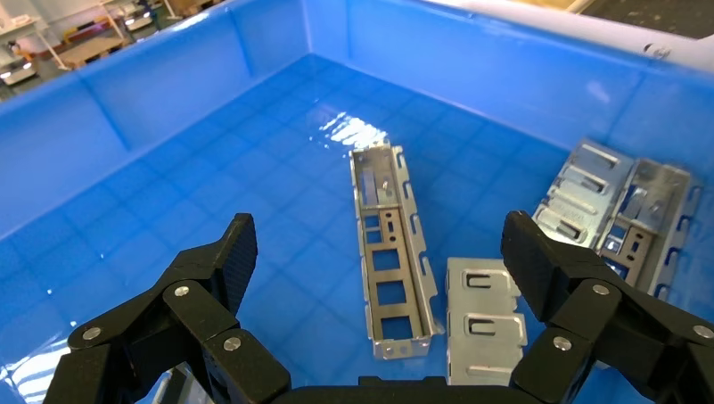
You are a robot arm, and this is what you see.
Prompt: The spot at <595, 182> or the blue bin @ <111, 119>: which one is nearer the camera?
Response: The spot at <595, 182>.

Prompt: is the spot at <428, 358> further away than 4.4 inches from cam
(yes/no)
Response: Yes.

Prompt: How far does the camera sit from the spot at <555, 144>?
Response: 10.8 inches.

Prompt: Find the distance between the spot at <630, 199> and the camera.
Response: 9.0 inches.

